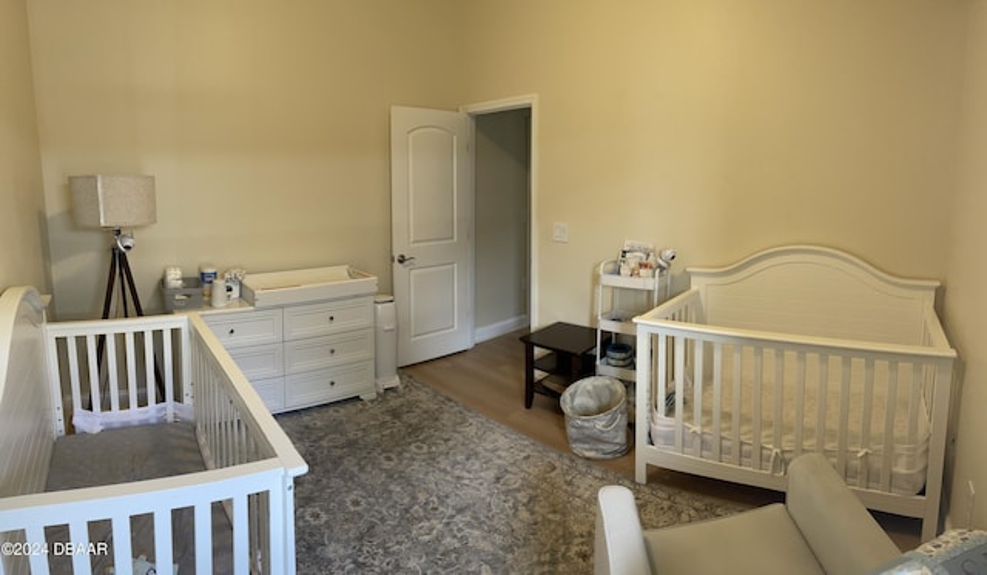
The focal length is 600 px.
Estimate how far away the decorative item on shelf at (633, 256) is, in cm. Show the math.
Edge pixels: (635, 240), (635, 277)
True size ≈ 20.8 cm
Size in the image = 277 - 240 = 37 px
Distance = focal length × true size / size in the image = 600 × 20.8 / 37 = 337.3 cm
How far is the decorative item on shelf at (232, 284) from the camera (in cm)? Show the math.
Edge pixels: (233, 267), (233, 300)
True size ≈ 19.7 cm
Size in the image = 300 - 267 = 33 px
Distance = focal length × true size / size in the image = 600 × 19.7 / 33 = 358.2 cm
